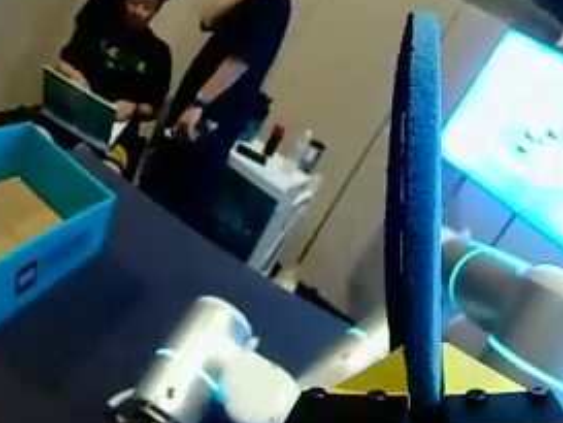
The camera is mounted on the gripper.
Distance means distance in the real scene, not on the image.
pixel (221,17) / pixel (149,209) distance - 0.87 m.
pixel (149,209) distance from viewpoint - 1.15 m.
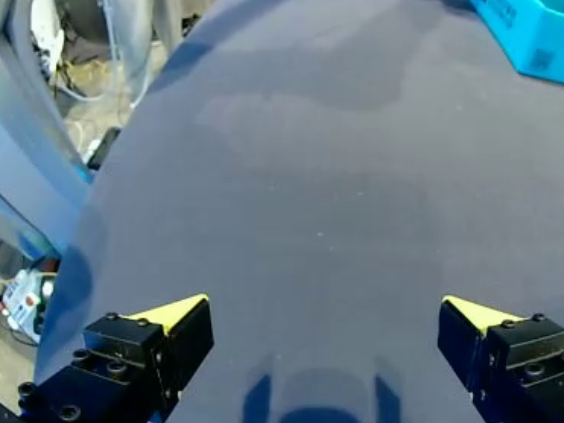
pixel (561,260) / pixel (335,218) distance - 0.26 m.
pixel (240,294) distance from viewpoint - 0.29 m.
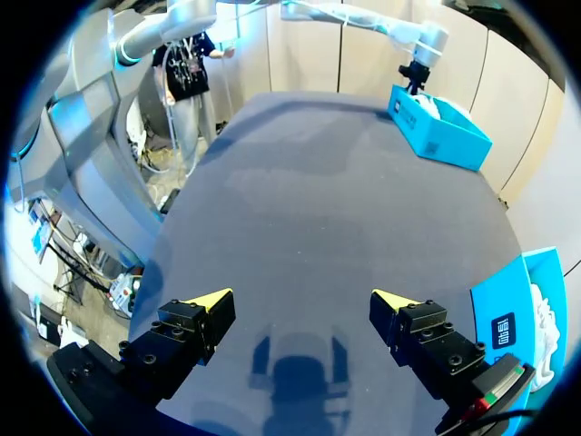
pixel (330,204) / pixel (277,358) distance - 0.28 m.
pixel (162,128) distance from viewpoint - 1.99 m.
